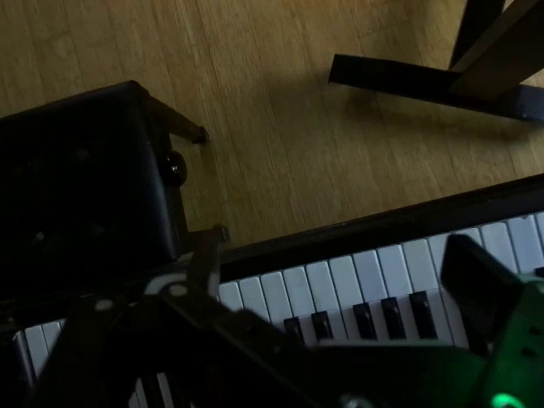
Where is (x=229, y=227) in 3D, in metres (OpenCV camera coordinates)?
(-0.124, 0.069, 1.208)

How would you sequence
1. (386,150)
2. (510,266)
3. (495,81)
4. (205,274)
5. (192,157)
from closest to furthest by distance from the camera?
(205,274)
(510,266)
(495,81)
(386,150)
(192,157)

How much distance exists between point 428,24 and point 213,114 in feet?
2.088

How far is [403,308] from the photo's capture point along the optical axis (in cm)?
40.3

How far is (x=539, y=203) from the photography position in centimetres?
39.5

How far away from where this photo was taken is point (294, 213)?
117.6 centimetres

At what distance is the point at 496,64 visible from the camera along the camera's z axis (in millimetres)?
747

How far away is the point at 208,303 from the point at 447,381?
0.058 metres

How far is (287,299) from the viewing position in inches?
16.50

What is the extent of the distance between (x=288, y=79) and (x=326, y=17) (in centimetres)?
20.0

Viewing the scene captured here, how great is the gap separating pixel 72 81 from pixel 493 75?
119.6cm

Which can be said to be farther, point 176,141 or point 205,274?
point 176,141

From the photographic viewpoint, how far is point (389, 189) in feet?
3.729

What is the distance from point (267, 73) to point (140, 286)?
0.893 m

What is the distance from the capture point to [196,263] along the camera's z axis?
13.1 cm

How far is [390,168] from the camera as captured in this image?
113.8 cm

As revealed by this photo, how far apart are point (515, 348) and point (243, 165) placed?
1133 mm

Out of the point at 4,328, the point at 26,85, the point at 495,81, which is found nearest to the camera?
the point at 4,328

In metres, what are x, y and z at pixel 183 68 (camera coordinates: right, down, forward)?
(-0.269, -0.411, 1.253)

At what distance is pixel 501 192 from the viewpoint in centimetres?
41.6

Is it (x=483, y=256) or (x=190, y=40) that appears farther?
(x=190, y=40)

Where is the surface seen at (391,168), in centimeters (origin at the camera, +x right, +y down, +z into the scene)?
(32.0, -9.7, 113.7)

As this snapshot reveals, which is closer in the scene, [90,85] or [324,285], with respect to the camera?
[324,285]
